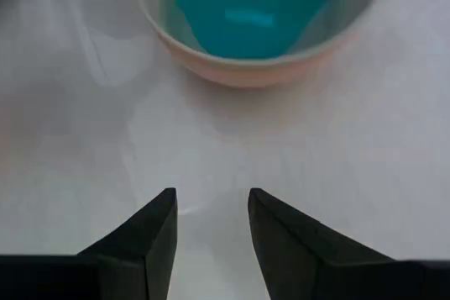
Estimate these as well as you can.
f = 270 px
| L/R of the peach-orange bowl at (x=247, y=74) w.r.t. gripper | right |
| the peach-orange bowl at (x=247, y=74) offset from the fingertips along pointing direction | 3.6 inches |
